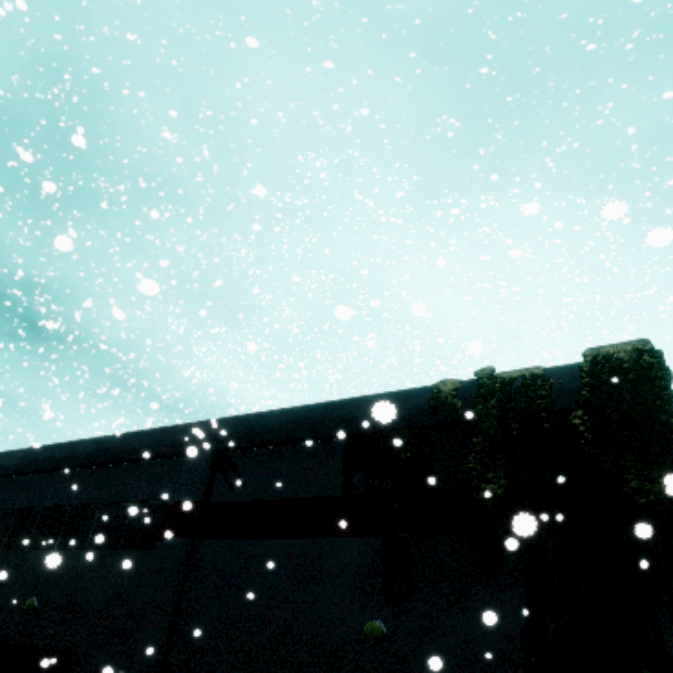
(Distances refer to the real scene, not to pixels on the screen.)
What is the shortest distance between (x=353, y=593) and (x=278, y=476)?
12.2 feet

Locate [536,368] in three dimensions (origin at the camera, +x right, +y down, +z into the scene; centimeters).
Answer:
(416, 77, 1244)

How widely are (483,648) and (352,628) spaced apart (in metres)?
2.70

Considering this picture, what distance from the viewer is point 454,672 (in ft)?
33.3

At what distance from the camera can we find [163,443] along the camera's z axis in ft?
56.3

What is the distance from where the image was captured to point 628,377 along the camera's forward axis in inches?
444

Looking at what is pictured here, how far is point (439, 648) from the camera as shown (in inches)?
413

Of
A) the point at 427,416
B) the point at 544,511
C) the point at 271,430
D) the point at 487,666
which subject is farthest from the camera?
the point at 271,430

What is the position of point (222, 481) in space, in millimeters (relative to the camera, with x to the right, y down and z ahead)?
(-3129, 4033, 15436)

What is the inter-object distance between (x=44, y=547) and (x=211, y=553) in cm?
724

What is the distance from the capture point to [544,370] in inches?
485

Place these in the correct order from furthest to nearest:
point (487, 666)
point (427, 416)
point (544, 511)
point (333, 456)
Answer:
point (333, 456), point (427, 416), point (544, 511), point (487, 666)

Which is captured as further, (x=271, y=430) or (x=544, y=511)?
(x=271, y=430)

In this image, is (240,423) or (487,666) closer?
(487,666)

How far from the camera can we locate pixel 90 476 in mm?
18425

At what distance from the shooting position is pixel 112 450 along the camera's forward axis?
59.8 ft

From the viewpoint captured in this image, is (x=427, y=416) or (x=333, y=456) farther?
(x=333, y=456)

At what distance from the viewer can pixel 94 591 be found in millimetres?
15584

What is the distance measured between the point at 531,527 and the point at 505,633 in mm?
7984

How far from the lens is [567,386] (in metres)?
11.9

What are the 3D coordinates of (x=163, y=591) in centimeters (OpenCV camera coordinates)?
(-439, 652, 1411)

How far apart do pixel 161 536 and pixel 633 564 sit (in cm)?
1146

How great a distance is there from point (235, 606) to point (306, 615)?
201 cm
